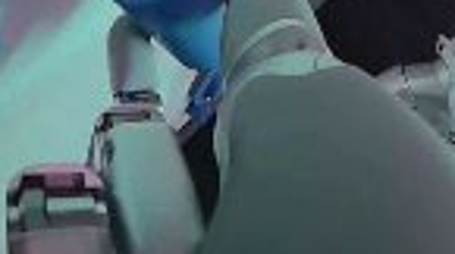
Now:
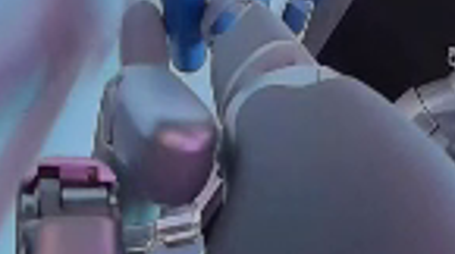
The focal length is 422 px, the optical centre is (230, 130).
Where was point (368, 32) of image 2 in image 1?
[350, 23]
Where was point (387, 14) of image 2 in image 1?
[371, 10]
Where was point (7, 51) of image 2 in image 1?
out of view
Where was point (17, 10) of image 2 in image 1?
out of view
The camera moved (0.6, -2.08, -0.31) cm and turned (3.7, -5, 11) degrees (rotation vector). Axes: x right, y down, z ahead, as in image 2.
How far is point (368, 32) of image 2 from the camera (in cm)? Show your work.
Match in image 1: (350, 23)
Lens distortion: too large to triangulate
Depth by eye ≈ 121.6 cm
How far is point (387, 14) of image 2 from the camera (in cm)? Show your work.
Match in image 1: (371, 10)
Lens distortion: too large to triangulate
Depth by eye ≈ 126.9 cm
